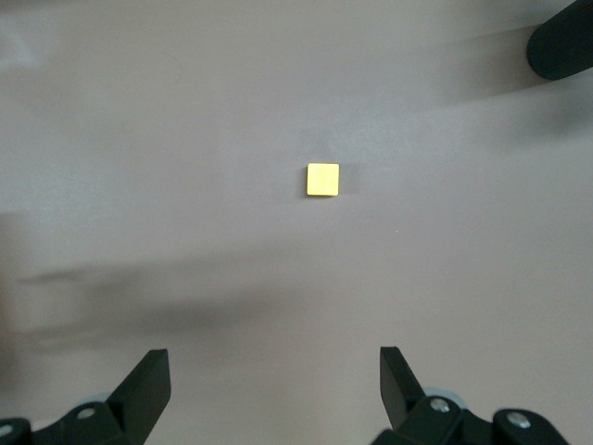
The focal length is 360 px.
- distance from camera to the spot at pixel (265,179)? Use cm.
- 61.6 cm
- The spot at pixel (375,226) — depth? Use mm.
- 621 mm
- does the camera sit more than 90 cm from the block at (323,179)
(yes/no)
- no
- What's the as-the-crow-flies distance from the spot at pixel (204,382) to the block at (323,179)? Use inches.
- 16.7 in
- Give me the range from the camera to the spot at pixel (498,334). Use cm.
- 63.6 cm
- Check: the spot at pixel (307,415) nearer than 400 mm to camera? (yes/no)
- no
